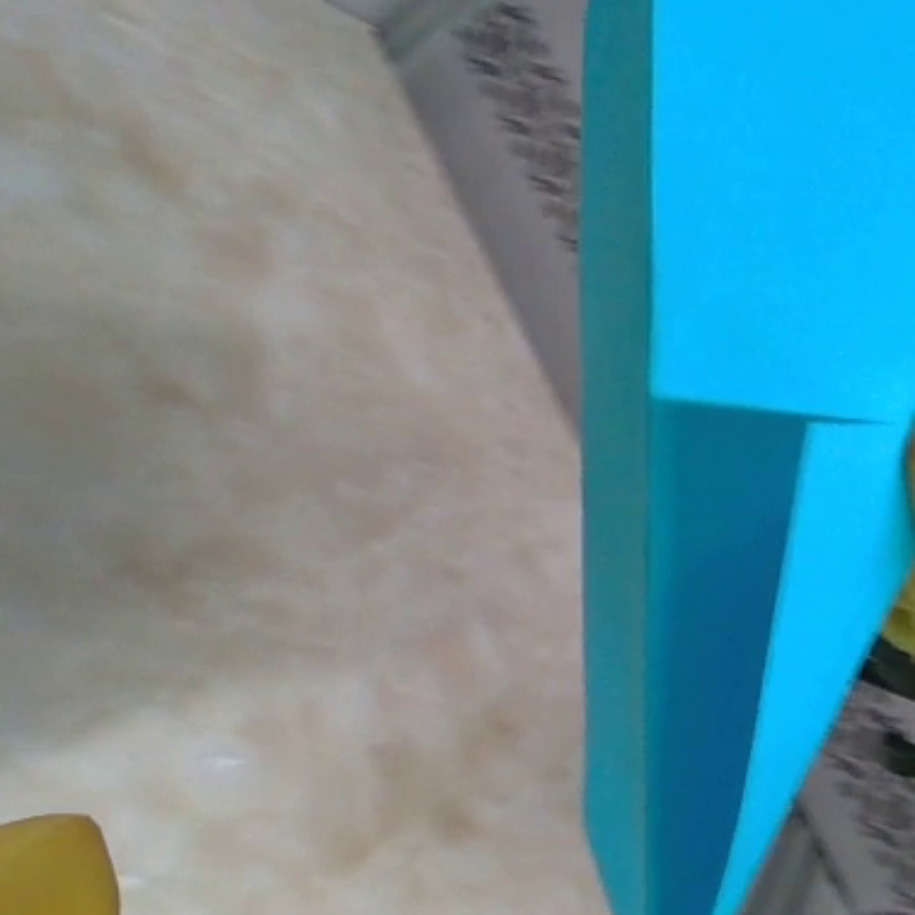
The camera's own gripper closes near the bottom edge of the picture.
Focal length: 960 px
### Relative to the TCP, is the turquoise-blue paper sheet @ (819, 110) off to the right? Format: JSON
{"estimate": true}

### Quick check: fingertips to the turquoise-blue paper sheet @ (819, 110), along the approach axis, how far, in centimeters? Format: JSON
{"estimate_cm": 8.3}

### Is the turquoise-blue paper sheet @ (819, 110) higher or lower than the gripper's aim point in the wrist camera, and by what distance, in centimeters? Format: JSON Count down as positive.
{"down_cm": -6.5}

